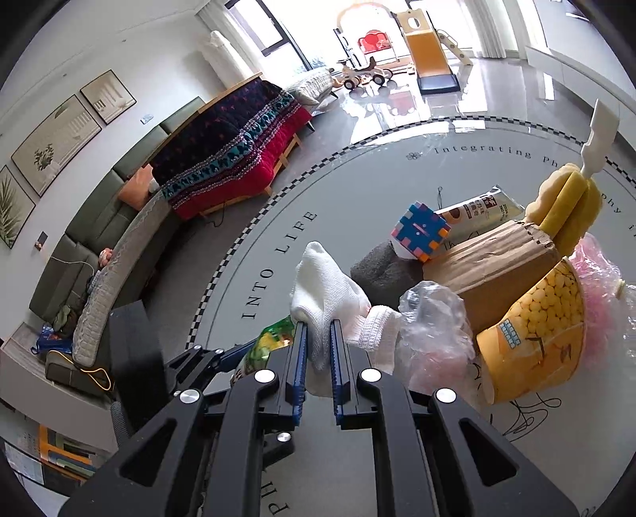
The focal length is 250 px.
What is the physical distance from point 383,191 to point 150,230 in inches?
64.46

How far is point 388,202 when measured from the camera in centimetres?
30.3

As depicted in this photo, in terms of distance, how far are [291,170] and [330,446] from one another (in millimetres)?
1542

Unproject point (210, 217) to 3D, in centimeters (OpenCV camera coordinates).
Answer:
(-81.1, -38.8, 166.5)

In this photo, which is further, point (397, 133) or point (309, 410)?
point (397, 133)

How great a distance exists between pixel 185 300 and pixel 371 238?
1.25m

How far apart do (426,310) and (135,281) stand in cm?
177.1

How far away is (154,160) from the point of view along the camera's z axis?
1.20 meters

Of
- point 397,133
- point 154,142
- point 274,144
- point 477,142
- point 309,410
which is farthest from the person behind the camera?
point 154,142

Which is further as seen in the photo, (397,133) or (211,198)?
(211,198)

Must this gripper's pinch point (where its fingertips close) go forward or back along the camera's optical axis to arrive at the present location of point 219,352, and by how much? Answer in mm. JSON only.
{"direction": "forward", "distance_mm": 69}

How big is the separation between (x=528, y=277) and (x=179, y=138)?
1.50 metres

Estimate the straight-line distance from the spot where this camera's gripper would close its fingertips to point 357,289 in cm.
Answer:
3.5

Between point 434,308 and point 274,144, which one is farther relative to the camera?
point 274,144

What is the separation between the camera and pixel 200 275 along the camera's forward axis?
1273 mm

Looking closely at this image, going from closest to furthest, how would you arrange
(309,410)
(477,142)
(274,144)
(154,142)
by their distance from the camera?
(309,410) → (477,142) → (274,144) → (154,142)

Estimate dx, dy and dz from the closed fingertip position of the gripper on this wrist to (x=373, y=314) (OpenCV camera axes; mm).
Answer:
(29, -11, 4)

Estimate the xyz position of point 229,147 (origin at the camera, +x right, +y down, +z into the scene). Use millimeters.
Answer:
(-453, -619, 1070)

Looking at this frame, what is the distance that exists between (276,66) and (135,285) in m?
3.39

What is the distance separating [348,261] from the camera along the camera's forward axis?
0.909 feet

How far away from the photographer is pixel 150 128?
1892 millimetres

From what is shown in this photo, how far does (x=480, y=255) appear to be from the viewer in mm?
149

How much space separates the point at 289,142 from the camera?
1.58 meters

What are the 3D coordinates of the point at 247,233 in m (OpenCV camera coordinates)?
(-0.127, -0.063, 0.417)

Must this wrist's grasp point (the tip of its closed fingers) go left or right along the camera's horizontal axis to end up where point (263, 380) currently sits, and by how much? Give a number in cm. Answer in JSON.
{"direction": "left", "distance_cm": 2.0}

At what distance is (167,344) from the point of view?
1.06m

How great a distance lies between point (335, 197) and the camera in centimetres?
36.1
